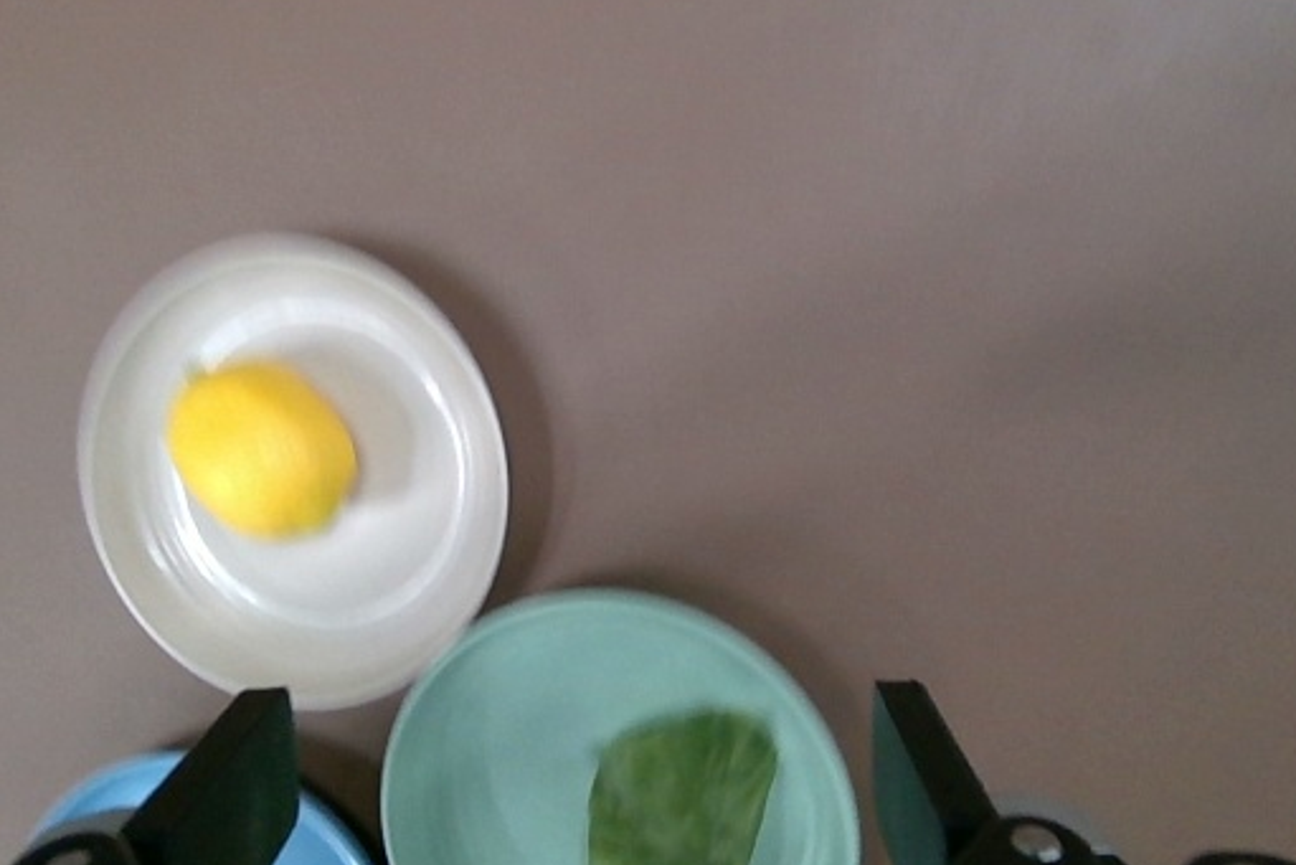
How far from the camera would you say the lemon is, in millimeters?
378 mm or so.
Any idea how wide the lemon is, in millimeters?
It measures about 78 mm.
